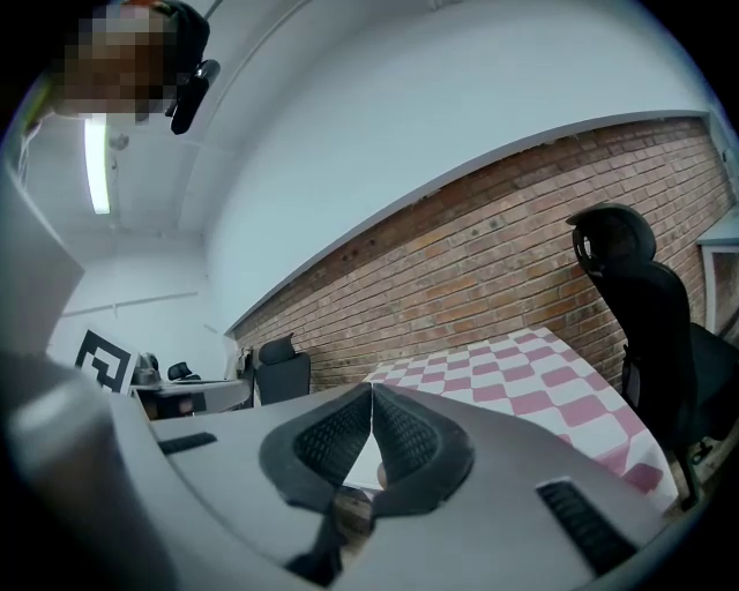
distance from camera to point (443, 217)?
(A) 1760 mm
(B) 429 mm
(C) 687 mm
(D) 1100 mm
C
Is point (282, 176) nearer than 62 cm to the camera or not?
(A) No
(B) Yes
A
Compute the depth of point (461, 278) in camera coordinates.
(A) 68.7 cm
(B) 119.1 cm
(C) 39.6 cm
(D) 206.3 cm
A
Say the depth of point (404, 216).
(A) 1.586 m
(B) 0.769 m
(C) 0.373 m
B
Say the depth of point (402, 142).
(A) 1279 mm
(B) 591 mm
B
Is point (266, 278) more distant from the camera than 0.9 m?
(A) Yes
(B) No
A
